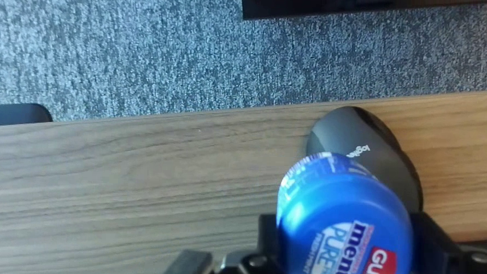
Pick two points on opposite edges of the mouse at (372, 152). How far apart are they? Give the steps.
True size ≈ 8.3 cm
Opposite edges: (316, 122), (418, 177)
Apparent size = sqrt((418 - 316)^2 + (177 - 122)^2) = 116 px
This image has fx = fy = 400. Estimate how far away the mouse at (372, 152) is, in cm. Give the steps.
Depth = focal length * true size / apparent size = 400 * 8.3 / 116 = 28.6 cm
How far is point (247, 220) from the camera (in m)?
0.323
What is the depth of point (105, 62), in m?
1.025
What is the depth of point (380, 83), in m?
1.017
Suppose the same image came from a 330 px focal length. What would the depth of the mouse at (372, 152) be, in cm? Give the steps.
Depth = focal length * true size / apparent size = 330 * 8.3 / 116 = 23.6 cm
